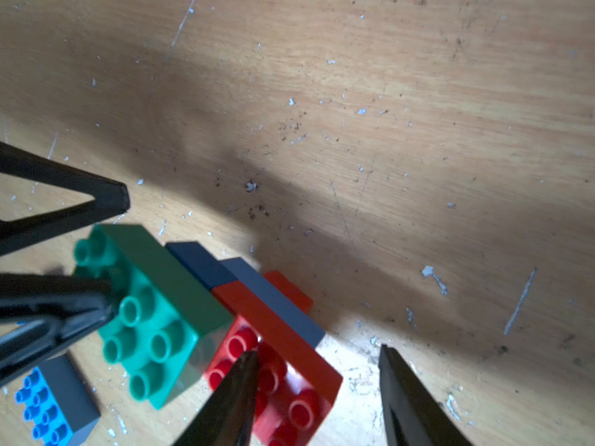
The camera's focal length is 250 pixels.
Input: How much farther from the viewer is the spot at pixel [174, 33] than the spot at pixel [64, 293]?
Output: 11.6 cm
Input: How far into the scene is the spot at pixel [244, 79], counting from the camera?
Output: 17.2 cm
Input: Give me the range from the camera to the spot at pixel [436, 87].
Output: 12.7 cm
